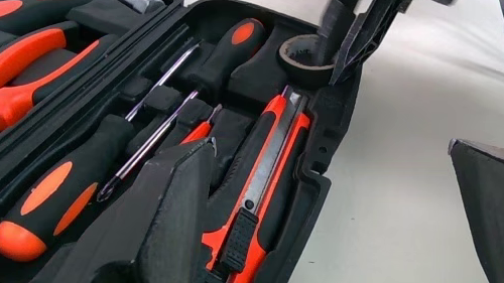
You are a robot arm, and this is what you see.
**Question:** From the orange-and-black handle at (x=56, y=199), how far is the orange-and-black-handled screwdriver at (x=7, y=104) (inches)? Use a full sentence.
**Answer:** The distance separating the orange-and-black handle at (x=56, y=199) and the orange-and-black-handled screwdriver at (x=7, y=104) is roughly 2.7 inches.

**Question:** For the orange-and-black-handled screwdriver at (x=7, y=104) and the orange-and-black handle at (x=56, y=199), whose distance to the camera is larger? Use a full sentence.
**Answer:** Ranking the orange-and-black-handled screwdriver at (x=7, y=104) and the orange-and-black handle at (x=56, y=199) by depth, the farther comes out as the orange-and-black-handled screwdriver.

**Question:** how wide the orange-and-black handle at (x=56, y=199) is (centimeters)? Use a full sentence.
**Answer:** The orange-and-black handle at (x=56, y=199) has a width of 2.4 centimeters.

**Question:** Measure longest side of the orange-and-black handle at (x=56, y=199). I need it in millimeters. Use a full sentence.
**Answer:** The estimated length of the orange-and-black handle at (x=56, y=199) is 81 millimeters.

